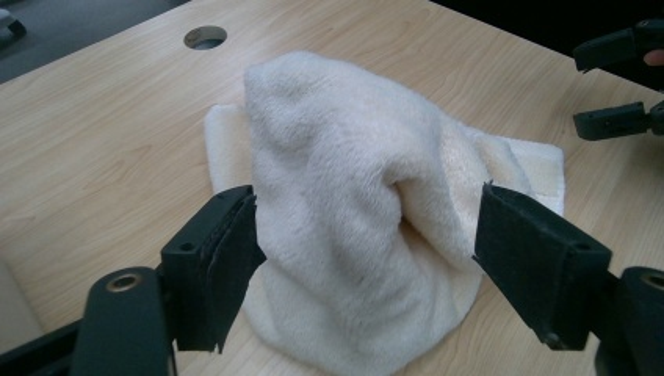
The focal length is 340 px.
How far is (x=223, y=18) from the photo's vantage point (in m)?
0.42

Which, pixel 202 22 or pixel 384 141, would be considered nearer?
pixel 384 141

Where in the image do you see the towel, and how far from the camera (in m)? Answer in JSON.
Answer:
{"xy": [345, 157], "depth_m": 0.132}

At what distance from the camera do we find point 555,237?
0.229 ft

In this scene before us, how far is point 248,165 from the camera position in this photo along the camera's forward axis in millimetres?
281

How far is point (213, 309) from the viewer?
7.2 cm

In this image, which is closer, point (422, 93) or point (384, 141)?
point (384, 141)

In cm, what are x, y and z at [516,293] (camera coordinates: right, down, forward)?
(4.5, 2.6, 8.2)

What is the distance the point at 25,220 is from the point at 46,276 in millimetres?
57

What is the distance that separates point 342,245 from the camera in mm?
138

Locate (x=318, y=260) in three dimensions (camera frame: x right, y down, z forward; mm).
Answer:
(-6, 33, 157)

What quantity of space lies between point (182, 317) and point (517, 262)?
77mm

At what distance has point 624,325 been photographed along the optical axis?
5.8cm

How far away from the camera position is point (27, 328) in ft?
0.66

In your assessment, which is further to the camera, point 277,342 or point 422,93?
point 422,93

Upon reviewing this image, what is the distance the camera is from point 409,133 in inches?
5.22

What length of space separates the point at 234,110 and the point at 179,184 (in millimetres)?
77
